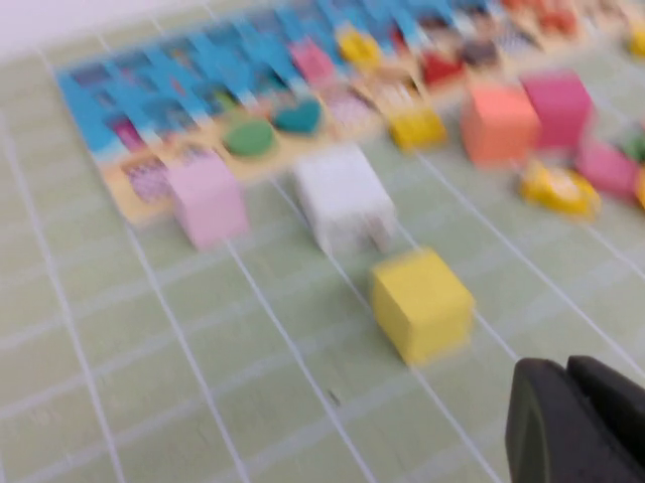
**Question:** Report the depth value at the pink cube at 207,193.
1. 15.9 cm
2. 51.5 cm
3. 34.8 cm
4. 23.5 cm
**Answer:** 3.

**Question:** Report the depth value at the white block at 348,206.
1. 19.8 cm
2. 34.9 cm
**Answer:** 2.

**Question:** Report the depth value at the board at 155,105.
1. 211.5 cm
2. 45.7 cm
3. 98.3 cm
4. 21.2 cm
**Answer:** 2.

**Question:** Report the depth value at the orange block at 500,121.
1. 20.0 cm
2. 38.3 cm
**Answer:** 2.

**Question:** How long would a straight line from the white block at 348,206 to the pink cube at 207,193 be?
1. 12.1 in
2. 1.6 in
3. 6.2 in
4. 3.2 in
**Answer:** 4.

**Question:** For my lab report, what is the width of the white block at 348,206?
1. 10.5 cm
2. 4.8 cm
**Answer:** 2.

